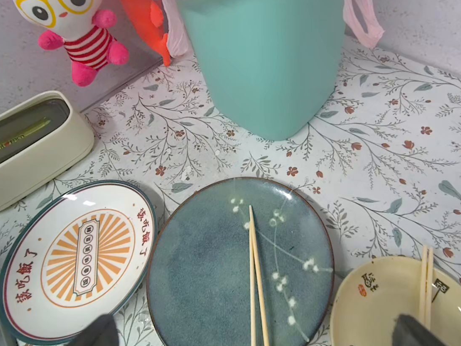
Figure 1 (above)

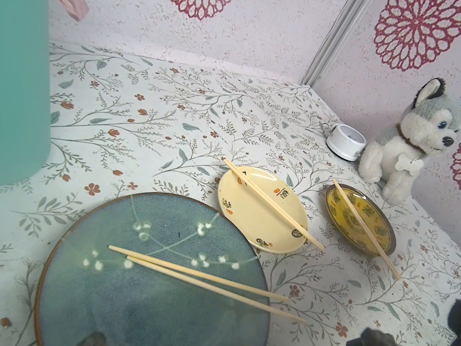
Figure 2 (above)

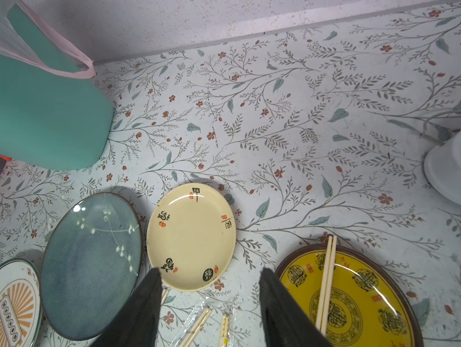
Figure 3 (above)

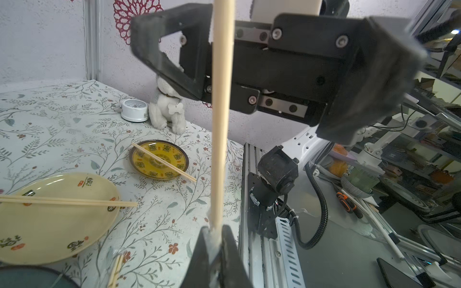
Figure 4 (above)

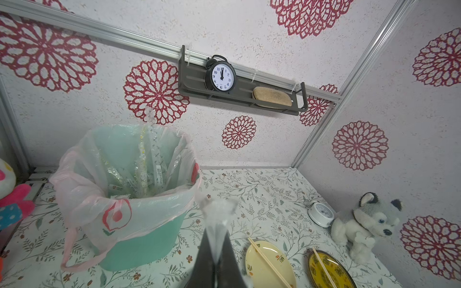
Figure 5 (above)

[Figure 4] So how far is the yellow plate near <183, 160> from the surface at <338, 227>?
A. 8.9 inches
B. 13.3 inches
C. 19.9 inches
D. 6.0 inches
C.
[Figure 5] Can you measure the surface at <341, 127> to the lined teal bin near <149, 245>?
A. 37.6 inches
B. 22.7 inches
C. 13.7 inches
A.
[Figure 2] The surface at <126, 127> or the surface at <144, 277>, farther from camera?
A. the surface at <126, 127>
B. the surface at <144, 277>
A.
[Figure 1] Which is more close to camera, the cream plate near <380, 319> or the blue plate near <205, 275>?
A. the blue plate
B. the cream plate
B.
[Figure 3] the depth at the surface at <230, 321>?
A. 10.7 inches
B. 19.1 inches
A.
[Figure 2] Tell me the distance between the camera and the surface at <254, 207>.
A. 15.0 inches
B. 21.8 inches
A.
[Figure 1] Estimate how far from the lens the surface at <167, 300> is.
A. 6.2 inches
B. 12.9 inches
B.
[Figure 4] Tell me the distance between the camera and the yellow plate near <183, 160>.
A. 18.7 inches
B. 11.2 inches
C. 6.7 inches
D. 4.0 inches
A.
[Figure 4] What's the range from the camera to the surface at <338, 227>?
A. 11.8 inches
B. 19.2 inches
B.
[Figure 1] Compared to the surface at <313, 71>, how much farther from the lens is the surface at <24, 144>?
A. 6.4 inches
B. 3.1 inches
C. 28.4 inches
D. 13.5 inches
B.
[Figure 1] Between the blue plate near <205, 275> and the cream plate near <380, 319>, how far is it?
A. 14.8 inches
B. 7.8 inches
B.
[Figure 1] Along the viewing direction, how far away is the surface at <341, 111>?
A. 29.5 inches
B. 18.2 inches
B.
